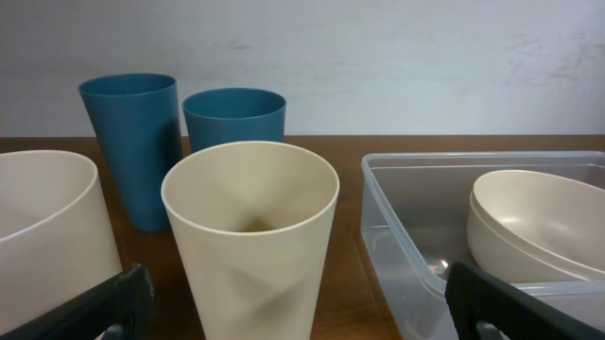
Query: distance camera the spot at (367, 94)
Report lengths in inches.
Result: About 24.7 in.
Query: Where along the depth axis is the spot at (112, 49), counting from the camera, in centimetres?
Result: About 53.3 cm.
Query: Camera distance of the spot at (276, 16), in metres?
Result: 0.540 m.
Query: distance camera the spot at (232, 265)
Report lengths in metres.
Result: It's roughly 0.141 m from the lens.
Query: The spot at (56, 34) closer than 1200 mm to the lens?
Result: Yes.
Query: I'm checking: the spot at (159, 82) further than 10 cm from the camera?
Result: Yes.
